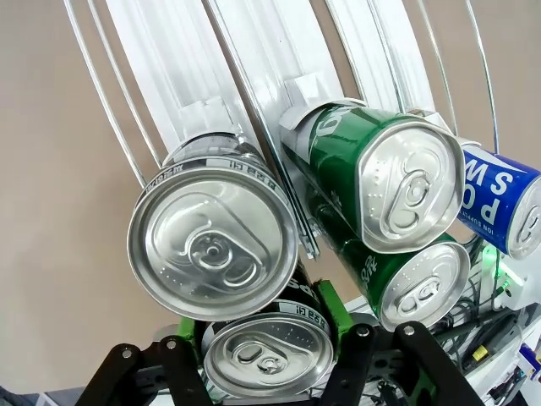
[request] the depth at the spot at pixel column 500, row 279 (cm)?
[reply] 50.7
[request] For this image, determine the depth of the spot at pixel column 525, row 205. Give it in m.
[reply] 0.118
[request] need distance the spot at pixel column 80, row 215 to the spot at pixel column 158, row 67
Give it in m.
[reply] 0.137
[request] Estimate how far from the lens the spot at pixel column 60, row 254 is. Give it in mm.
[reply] 233
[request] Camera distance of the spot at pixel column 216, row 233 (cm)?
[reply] 9.0
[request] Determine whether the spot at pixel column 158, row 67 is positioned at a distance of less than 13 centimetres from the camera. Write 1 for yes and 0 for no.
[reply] 0
